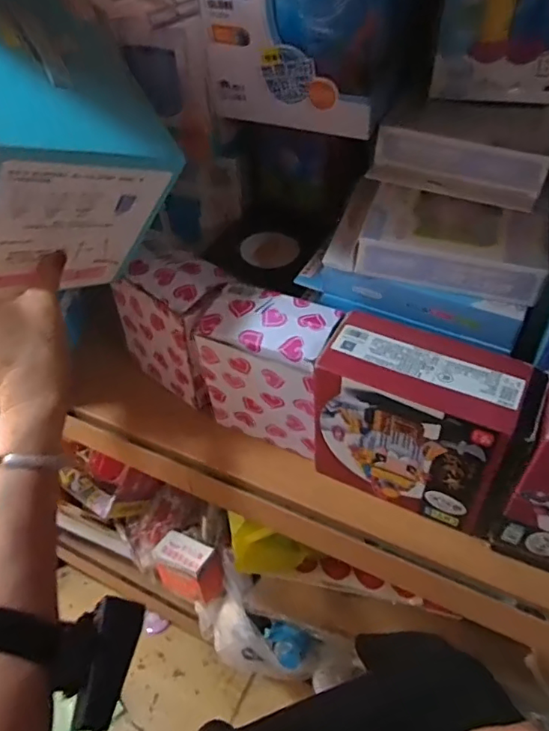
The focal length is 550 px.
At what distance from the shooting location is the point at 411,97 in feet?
1.55

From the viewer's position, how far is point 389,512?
18.71 inches

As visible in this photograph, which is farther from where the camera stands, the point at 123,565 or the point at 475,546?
the point at 123,565

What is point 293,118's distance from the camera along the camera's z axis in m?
0.45

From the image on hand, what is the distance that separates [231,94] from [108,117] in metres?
0.13

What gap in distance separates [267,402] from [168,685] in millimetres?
675

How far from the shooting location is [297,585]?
2.358 ft

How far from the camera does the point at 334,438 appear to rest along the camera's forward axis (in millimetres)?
453

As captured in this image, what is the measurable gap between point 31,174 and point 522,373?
1.162 feet

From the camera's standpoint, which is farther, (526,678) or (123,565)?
(123,565)

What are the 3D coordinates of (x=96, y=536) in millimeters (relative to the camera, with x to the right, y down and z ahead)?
(-273, 263, 846)

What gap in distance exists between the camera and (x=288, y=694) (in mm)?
877

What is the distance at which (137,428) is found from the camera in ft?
1.81

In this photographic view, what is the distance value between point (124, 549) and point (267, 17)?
0.72 m

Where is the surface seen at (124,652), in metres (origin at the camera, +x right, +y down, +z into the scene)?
(-0.090, 0.173, 0.333)

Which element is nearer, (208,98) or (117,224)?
(117,224)

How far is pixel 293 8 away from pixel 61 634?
45.1 cm

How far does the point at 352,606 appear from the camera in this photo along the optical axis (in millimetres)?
687

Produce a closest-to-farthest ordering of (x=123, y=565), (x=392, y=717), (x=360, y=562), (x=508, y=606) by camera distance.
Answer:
1. (x=508, y=606)
2. (x=360, y=562)
3. (x=392, y=717)
4. (x=123, y=565)

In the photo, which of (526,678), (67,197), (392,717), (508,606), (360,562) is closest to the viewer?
(67,197)

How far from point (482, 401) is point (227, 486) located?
0.25 metres

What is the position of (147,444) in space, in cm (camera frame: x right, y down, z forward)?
(-12.4, 7.8, 53.9)

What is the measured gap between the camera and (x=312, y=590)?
0.71 metres
